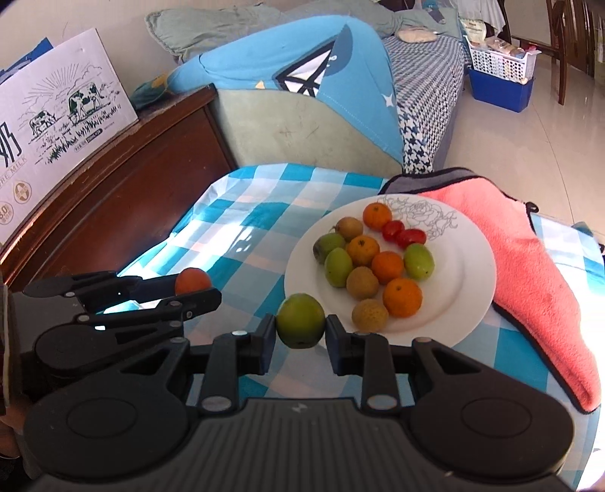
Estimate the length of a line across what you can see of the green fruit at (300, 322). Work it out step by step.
Physical size ≈ 2.8 cm
Edge pixels: (300, 293), (300, 349)
Size in the image = 349 - 293 = 56 px
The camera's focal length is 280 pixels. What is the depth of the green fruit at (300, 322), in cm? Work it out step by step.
Depth = focal length · physical size / size in the image = 280 · 2.8 / 56 = 14.0 cm
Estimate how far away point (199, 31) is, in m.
0.54
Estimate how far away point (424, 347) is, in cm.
8.0
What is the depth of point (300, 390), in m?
0.21
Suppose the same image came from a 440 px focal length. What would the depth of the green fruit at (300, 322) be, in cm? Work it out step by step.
Depth = focal length · physical size / size in the image = 440 · 2.8 / 56 = 22.0 cm
